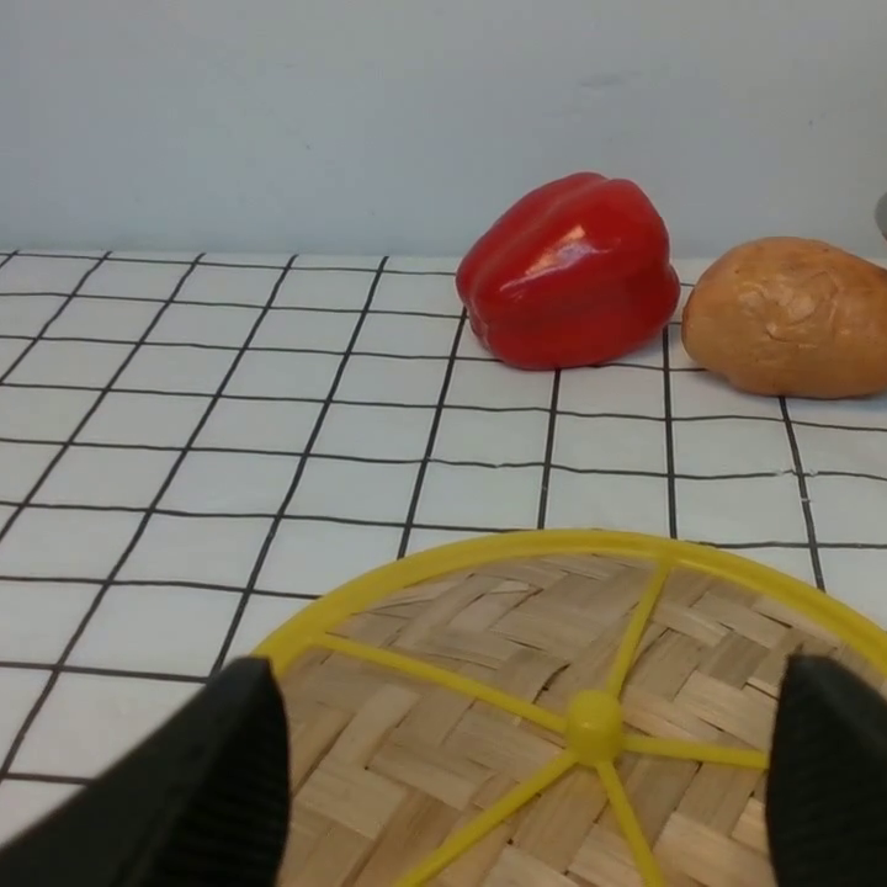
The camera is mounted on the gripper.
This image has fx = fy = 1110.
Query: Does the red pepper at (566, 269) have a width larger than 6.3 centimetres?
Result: Yes
